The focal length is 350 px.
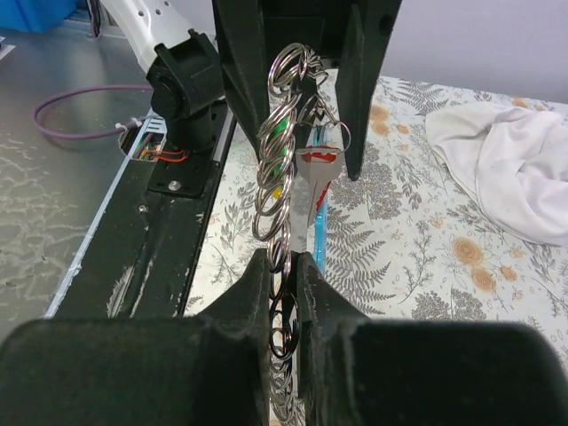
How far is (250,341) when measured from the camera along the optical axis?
6.4cm

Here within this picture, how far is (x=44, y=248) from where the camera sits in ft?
1.277

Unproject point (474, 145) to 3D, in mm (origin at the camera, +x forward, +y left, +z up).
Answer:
(548, -298, 114)

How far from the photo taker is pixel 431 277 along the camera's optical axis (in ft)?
1.376

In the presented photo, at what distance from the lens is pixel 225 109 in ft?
1.800

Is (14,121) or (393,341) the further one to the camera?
(14,121)

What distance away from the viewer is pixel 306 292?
0.099 meters

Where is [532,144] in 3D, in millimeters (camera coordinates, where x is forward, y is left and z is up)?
(508, -364, 108)

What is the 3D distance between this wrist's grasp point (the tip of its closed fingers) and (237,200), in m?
0.318

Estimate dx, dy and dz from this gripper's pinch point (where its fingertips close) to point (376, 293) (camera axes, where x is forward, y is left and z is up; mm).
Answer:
(251, -104, -69)

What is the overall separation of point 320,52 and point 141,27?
25.4cm

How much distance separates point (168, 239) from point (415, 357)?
0.412m

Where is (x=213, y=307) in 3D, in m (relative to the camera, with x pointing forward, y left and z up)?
(0.088, 0.019, -0.023)

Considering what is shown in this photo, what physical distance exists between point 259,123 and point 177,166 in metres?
0.320

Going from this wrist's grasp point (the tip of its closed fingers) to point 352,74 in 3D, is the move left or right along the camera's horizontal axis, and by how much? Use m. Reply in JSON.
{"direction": "right", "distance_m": 0.036}

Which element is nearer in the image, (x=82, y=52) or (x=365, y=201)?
(x=365, y=201)

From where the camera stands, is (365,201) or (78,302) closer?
(78,302)

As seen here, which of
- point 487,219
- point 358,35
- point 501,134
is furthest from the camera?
point 501,134

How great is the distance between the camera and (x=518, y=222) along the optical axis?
45.3 cm

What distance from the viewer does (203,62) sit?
0.391 meters

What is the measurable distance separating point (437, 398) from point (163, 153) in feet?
1.628

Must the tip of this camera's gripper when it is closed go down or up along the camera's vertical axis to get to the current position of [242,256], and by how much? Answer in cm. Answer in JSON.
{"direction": "down", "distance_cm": 2.8}

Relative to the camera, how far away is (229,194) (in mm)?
462

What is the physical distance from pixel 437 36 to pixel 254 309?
2.380ft

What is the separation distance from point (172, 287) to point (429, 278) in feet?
0.986

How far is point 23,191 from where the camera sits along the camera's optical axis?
431mm

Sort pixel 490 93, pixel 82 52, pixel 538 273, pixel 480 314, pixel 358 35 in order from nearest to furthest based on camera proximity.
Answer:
pixel 358 35 < pixel 480 314 < pixel 538 273 < pixel 82 52 < pixel 490 93
